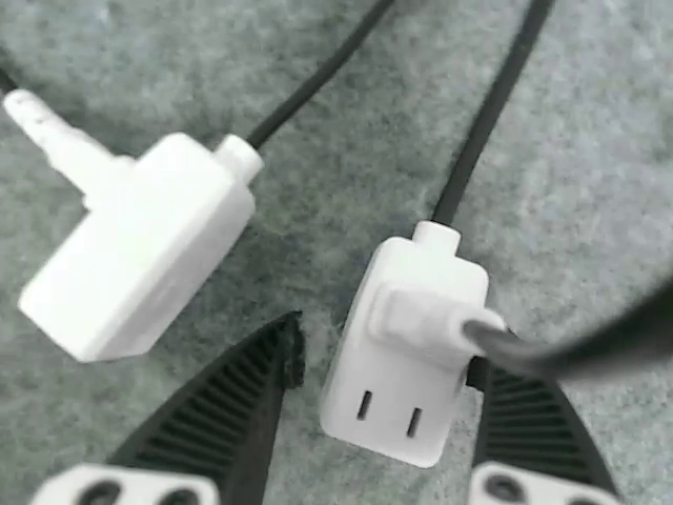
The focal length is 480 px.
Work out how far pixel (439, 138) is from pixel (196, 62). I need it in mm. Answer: In the real scene, pixel (439, 138) and pixel (196, 62) are separated by 69 millimetres, point to point.
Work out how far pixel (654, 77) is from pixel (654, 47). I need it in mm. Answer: In the real scene, pixel (654, 77) and pixel (654, 47) are separated by 9 millimetres, point to point.
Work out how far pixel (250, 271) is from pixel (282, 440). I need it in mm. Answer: In the real scene, pixel (250, 271) and pixel (282, 440) are separated by 47 millimetres, point to point.
